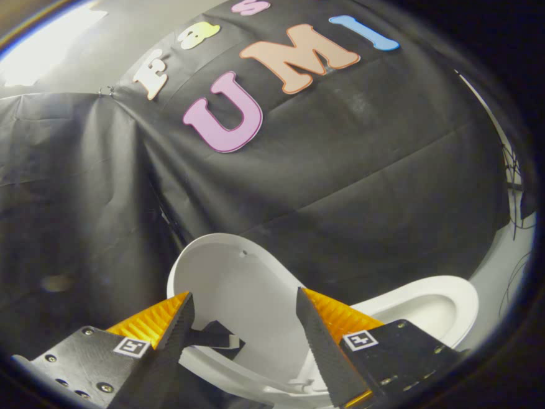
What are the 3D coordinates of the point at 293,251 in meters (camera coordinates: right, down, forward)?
(0.081, 0.203, 0.755)

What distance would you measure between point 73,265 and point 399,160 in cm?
109.1

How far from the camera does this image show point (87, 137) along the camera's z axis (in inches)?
21.21

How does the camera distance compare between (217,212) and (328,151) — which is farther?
(217,212)

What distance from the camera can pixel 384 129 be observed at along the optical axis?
1.821 feet

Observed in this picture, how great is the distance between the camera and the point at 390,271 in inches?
24.67

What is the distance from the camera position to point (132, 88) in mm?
714

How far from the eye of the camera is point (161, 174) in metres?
0.746

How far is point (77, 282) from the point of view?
35.1 cm

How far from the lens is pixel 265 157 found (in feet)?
2.334

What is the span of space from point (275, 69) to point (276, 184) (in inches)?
19.75

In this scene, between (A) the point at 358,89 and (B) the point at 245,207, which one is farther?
(B) the point at 245,207

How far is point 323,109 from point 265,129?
8.80 inches

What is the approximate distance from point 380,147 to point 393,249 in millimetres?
392

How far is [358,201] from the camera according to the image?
634 millimetres

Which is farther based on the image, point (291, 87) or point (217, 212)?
point (217, 212)

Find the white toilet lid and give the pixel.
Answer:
(238, 276)

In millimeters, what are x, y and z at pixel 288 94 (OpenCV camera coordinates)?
(70, -439, 613)
